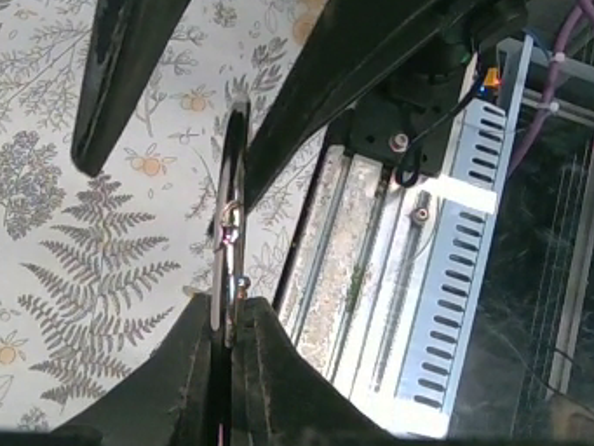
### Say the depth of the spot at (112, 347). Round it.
0.43 meters

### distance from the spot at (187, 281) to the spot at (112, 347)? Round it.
0.06 meters

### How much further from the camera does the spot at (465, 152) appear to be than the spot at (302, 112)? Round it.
0.38 meters

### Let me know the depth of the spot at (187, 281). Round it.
0.45 meters

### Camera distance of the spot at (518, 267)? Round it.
0.49 meters

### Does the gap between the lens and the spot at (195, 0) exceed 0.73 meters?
No

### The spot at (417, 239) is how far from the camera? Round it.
0.49 meters

